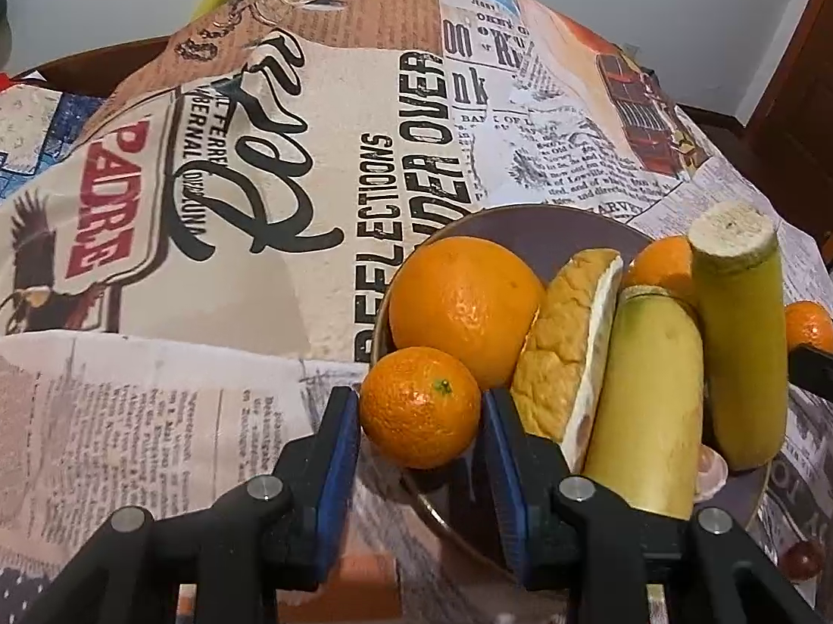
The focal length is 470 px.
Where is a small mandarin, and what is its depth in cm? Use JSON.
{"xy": [421, 408], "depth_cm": 11.4}
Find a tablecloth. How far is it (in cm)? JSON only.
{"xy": [135, 249], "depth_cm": 19.3}
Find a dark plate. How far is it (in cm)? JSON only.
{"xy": [544, 234], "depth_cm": 23.5}
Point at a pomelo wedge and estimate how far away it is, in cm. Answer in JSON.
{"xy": [567, 355], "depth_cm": 12.6}
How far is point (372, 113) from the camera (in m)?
0.349
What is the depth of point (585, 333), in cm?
12.9
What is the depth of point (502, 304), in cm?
15.0
